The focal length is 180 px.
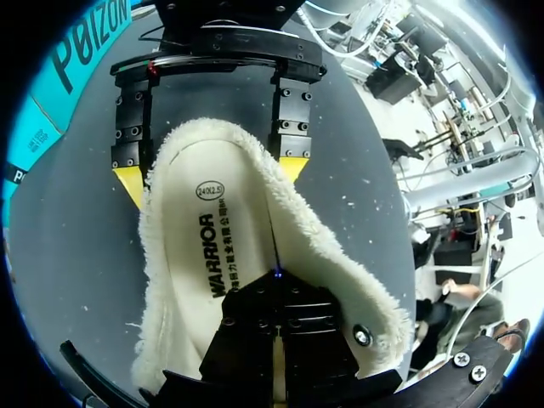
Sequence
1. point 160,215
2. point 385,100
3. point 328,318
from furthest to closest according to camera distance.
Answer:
point 385,100 > point 160,215 > point 328,318

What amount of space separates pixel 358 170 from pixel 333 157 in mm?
35

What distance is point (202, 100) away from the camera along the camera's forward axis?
135 mm

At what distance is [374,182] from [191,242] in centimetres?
19.7

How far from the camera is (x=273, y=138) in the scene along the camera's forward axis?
0.338 ft

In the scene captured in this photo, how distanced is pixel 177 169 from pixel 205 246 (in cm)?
4.8

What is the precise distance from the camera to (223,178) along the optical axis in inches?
3.96

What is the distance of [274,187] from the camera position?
0.299 ft

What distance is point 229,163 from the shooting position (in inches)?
3.93

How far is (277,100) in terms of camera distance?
9.2cm

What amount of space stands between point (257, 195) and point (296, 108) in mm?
57

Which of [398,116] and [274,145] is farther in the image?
[398,116]

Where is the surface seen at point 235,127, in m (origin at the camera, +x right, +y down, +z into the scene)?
(-0.024, -0.047, 0.094)

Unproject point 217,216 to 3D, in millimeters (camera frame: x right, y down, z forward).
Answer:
(-35, 4, 101)

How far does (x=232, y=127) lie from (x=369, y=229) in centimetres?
16.1

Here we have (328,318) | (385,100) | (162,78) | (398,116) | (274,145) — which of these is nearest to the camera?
(328,318)

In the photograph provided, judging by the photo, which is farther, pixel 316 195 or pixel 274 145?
pixel 316 195

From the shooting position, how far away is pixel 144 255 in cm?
9.9

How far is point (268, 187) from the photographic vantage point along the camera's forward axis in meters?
0.094

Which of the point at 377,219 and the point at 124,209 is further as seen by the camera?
the point at 377,219

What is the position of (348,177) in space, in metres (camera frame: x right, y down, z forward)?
(0.074, -0.033, 0.175)

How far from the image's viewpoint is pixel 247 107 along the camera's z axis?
0.149 meters
